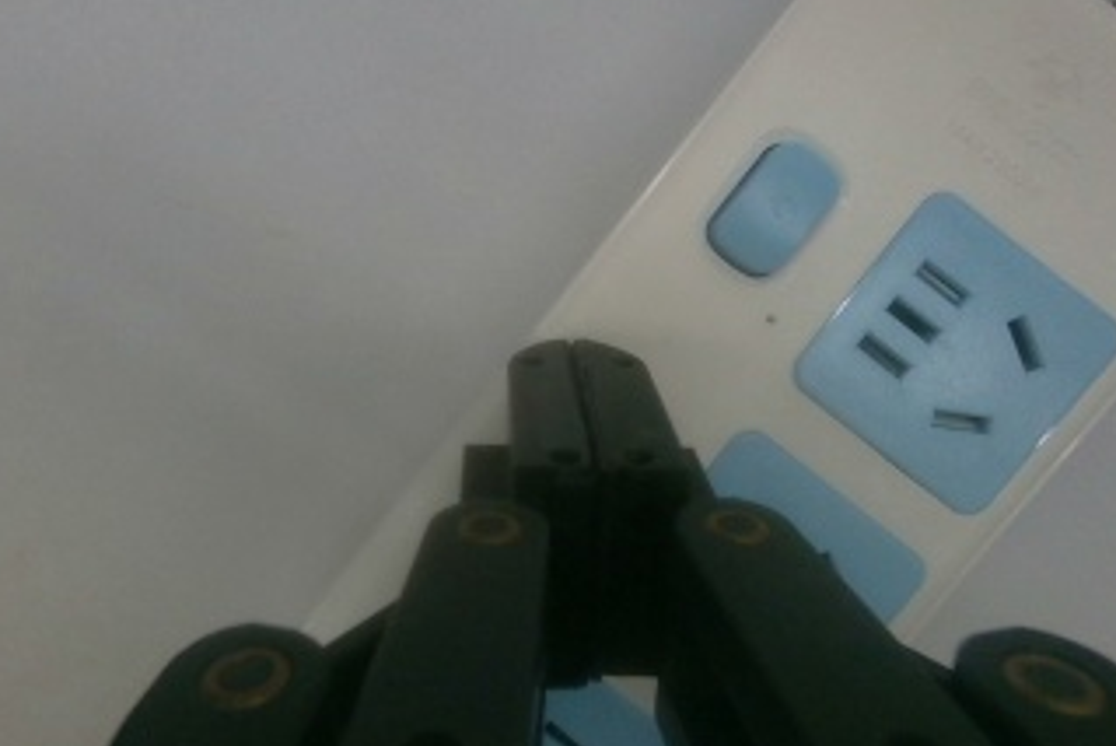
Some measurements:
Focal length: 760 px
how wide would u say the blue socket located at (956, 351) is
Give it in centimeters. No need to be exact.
Approximately 3cm.

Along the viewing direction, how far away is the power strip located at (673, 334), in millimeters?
It's about 109mm away.

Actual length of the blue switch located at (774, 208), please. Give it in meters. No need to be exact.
I make the blue switch located at (774, 208) about 0.02m.

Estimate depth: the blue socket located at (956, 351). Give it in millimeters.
Approximately 107mm.

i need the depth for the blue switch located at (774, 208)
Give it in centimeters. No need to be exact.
Roughly 11cm.

